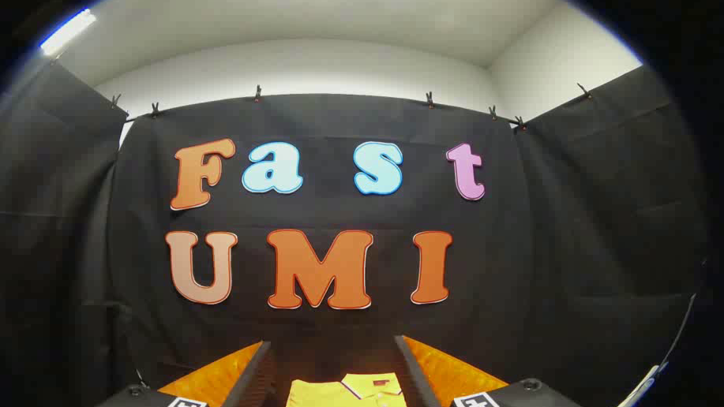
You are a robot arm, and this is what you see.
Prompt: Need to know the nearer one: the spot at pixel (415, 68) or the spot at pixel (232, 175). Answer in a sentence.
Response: I'd say the spot at pixel (232, 175).

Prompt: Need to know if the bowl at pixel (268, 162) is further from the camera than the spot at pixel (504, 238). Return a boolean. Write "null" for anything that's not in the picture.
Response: null

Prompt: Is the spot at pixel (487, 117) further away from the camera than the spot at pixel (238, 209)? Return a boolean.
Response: true

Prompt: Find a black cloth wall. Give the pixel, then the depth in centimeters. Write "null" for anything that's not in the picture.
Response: (312, 324), 81.0 cm

